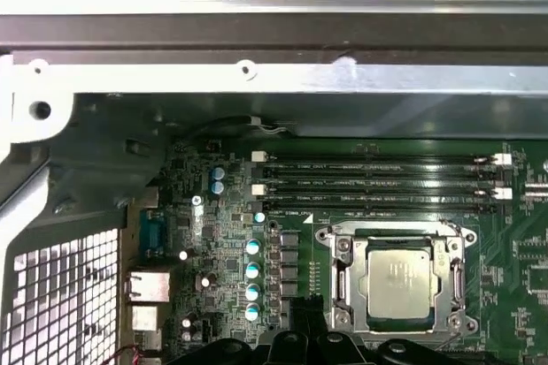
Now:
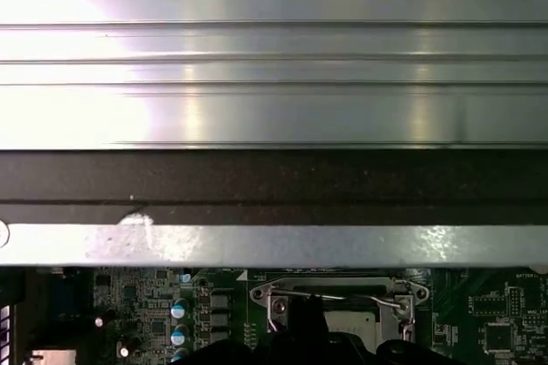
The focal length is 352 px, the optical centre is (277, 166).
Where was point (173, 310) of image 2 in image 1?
[249, 247]
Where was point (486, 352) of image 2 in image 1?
[529, 292]
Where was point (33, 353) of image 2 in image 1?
[132, 274]
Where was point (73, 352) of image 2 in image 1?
[167, 275]
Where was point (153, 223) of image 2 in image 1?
[356, 63]
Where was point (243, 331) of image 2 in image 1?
[309, 269]
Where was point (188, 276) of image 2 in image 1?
[262, 215]
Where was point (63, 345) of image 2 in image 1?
[157, 269]
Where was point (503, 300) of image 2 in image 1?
[544, 244]
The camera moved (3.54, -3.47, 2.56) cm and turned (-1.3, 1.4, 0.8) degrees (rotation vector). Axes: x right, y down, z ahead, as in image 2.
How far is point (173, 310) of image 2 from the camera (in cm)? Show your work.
Match in image 1: (249, 247)
Lens distortion: small
With the camera's turn undone = (249, 247) rotated by (1.3, -1.4, -0.8) degrees = (242, 239)
Parallax in y = 239 - 310 = -71 px
Pixels from centre = 239 - 166 = 73 px
Depth = (focal length * move down - pixels from centre * move ahead) / parallax = (352 * (-3.47) - 73 * 2.56) / (-71) = (-1221.44 - 186.88) / (-71) = -1408.32 / (-71) = 19.8 cm
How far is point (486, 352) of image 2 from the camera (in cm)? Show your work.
Match in image 1: (529, 292)
Lens distortion: small
With the camera's turn undone = (529, 292) rotated by (1.3, -1.4, -0.8) degrees = (516, 278)
Parallax in y = 278 - 352 = -74 px
Pixels from centre = 278 - 166 = 112 px
Depth = (focal length * move down - pixels from centre * move ahead) / parallax = (352 * (-3.47) - 112 * 2.56) / (-74) = (-1221.44 - 286.72) / (-74) = -1508.16 / (-74) = 20.4 cm
